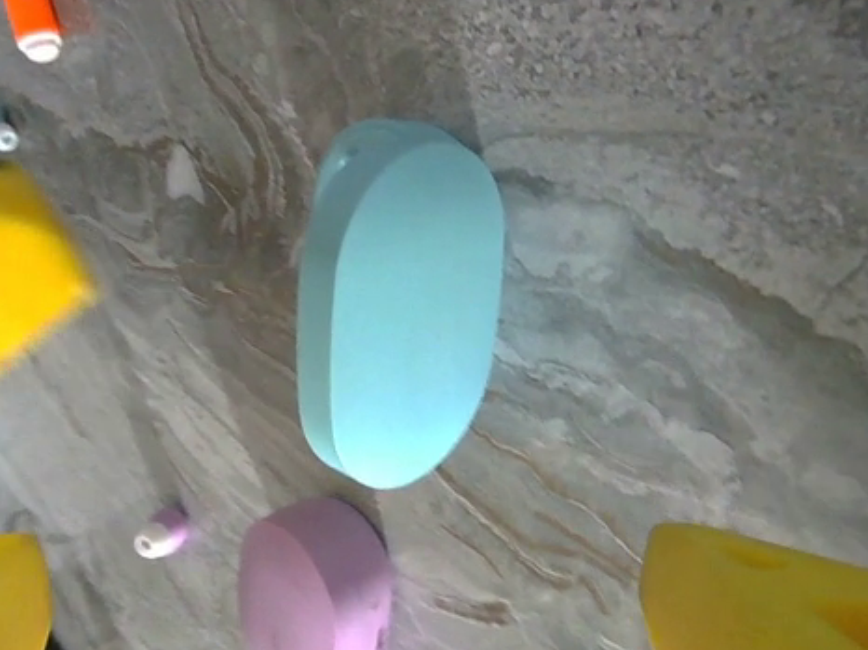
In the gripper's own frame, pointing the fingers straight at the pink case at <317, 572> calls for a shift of 0.006 m left and 0.063 m down.
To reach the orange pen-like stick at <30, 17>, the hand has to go left.
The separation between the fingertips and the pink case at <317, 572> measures 0.086 m.
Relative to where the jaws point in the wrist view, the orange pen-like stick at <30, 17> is 0.049 m up.
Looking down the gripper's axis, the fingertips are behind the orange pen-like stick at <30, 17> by 0.214 m.
